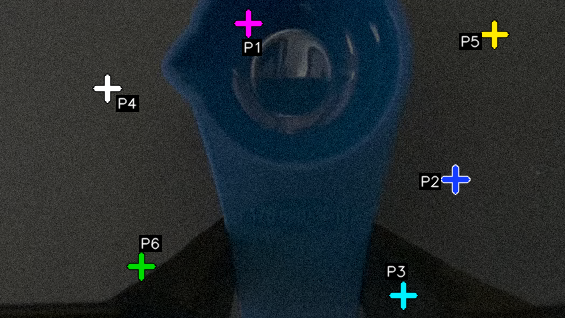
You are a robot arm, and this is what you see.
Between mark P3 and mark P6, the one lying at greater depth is mark P6.
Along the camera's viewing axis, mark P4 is 10.9 cm out.
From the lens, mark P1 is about 8.7 cm away.
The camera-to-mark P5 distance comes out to 11.4 cm.
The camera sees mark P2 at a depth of 11.7 cm.
